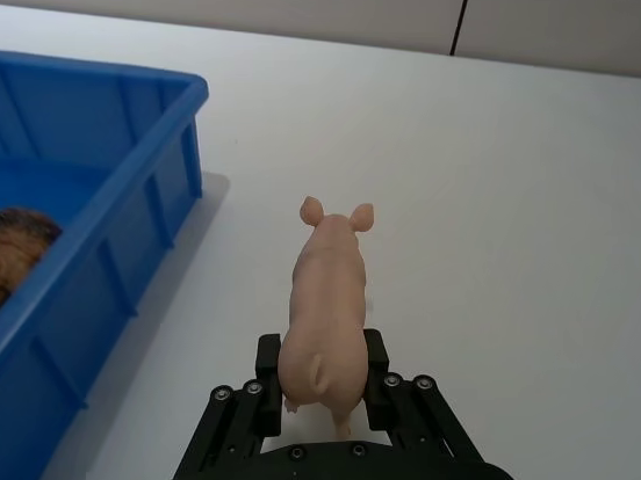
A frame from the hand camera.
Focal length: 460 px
<question>So how far away from us is the white table @ (541, 184) in this picture?</question>
<answer>It's roughly 0.325 metres from the lens.</answer>
<question>By how much does the camera's distance to the box floor @ (48, 187) exceed its distance to the pale pink pig doll @ (326, 289)?</question>
<answer>Just about 0.119 metres.</answer>
<question>Pixel (434, 246) or pixel (336, 230): which one is farther away from the camera?</question>
<answer>Pixel (434, 246), I'd say.</answer>
